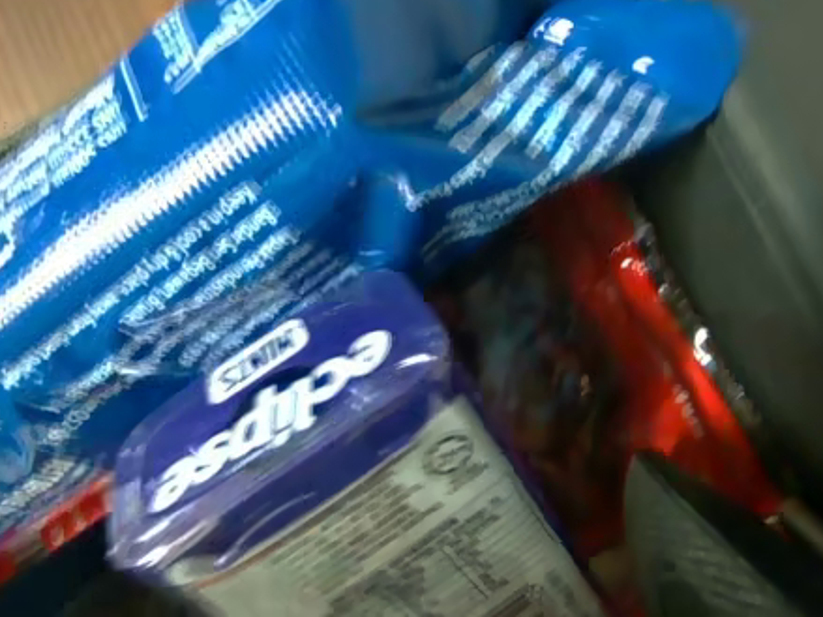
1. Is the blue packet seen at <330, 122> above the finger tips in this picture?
Yes
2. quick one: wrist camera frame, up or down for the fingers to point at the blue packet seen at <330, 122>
Up
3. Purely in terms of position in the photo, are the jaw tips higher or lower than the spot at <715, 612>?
Higher
